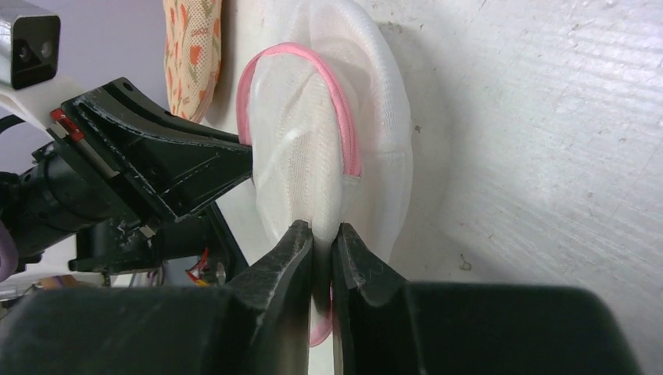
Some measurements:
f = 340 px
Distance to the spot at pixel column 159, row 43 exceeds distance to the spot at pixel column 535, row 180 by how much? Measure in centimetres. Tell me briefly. Around 45.6 centimetres, I think.
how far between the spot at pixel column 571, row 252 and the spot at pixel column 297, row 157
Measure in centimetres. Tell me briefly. approx 11.0 centimetres
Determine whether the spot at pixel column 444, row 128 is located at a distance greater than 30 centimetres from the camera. no
